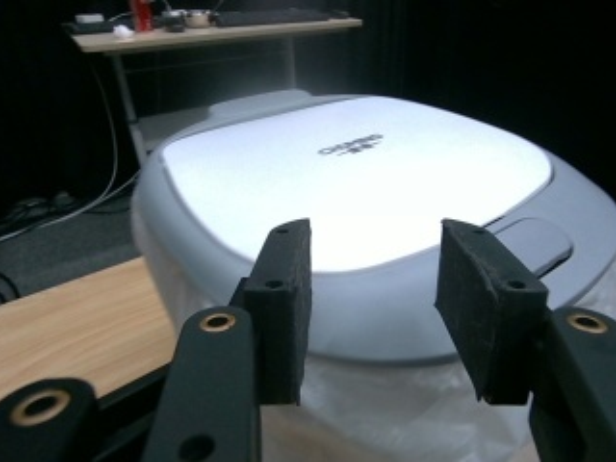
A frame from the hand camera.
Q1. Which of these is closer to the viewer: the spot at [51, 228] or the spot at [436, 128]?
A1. the spot at [436, 128]

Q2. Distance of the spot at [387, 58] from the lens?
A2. approx. 79.6 inches

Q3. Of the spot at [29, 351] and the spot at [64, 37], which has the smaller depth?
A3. the spot at [29, 351]

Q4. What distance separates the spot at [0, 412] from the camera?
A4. approx. 2.2 inches

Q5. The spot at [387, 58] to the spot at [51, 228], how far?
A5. approx. 66.6 inches

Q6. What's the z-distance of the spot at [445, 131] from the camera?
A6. approx. 8.8 inches

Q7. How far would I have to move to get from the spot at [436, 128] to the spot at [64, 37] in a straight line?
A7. approx. 75.1 inches

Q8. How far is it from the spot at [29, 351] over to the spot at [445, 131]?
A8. approx. 17.5 inches

